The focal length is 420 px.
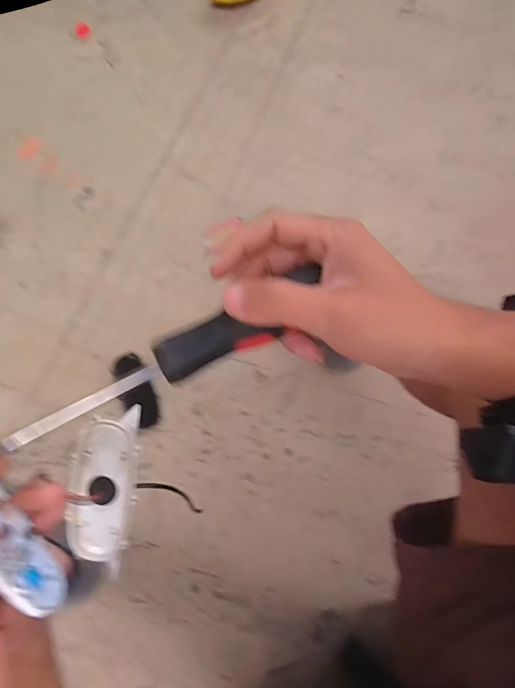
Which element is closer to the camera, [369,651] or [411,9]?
[369,651]

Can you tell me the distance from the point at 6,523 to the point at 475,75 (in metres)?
1.16

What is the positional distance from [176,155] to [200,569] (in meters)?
0.75

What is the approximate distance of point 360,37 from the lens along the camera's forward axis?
993 mm

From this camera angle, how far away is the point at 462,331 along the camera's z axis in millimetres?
223

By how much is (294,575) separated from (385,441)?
0.790 ft

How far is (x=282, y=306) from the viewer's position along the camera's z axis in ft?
0.68

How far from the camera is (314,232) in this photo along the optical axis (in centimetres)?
22.7

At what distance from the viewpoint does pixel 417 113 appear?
3.014 ft

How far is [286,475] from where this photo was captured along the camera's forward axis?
64.6 cm

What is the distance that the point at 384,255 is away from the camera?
0.23 metres

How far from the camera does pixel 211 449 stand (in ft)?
2.13

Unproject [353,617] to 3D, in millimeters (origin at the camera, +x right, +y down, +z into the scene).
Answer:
(117, 340, 533)

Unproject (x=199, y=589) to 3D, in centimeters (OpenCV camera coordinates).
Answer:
(-8.4, 34.7, 58.3)

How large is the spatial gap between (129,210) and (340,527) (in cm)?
65.7

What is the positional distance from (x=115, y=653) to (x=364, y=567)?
0.36 m

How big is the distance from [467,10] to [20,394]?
128.0 centimetres

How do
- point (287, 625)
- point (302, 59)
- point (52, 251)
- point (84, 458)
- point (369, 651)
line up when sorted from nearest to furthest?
point (84, 458) → point (369, 651) → point (287, 625) → point (52, 251) → point (302, 59)

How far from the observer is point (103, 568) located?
0.57 m

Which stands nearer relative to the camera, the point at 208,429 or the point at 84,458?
the point at 84,458

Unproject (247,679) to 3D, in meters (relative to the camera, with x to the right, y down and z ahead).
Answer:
(-0.015, 0.441, 0.548)

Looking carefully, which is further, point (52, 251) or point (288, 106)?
point (288, 106)

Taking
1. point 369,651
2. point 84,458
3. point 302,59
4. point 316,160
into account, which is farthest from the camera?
point 302,59
